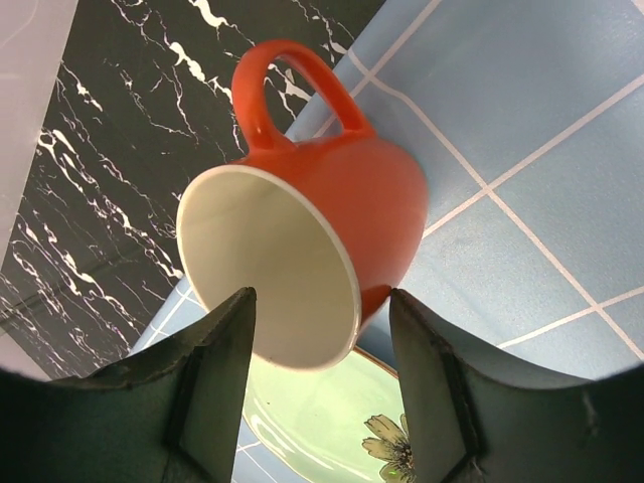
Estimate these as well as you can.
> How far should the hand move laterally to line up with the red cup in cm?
Right: 1.2 centimeters
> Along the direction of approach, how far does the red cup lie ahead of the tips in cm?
About 1.9 centimeters
